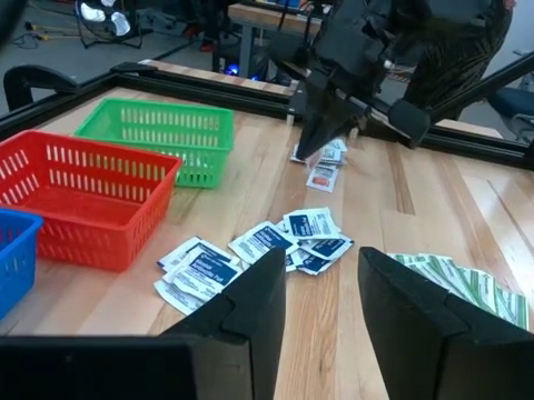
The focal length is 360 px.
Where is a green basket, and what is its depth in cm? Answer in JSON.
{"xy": [174, 129], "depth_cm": 45.7}
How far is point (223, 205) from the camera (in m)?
0.385
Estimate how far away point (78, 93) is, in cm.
52.9
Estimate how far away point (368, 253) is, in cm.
10.1
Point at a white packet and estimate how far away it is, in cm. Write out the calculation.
Position in the image: (263, 238)
Edge pixels: (233, 249), (287, 234)
Size in pixels = sqrt((287 - 233)**2 + (249 - 234)**2) = 56 px
Physical size ~ 5.4 cm
Depth = focal length * physical size / size in pixels = 360 * 5.4 / 56 = 34.7 cm
